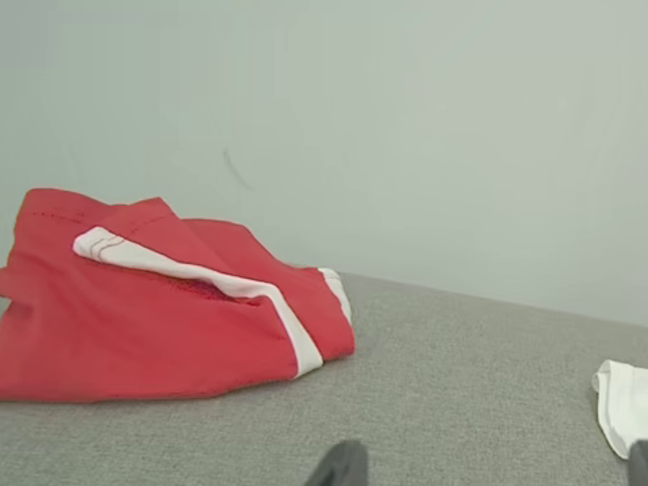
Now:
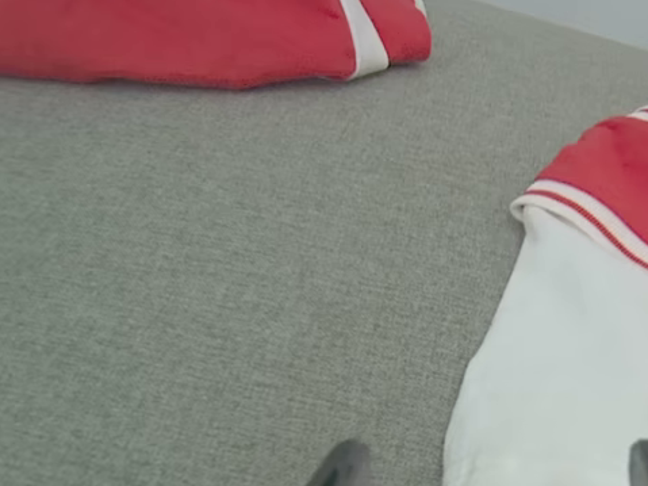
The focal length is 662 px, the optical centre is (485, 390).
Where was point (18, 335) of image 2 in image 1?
out of view
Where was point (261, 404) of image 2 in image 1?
out of view
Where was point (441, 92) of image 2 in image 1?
[364, 379]
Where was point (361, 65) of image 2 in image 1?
[302, 369]
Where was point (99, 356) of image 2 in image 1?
out of view
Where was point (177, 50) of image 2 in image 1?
[161, 374]
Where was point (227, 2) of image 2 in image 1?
[199, 333]
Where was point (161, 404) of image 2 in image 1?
out of view
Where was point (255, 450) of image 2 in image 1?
out of view
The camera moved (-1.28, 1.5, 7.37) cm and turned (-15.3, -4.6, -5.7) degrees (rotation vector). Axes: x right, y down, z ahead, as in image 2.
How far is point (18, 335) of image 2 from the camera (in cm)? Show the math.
Same point in image 1: out of view, so can't triangulate
Depth by eye ~ 15.6 cm
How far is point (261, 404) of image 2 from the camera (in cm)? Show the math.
Same point in image 1: out of view, so can't triangulate
Depth by eye ~ 15.6 cm
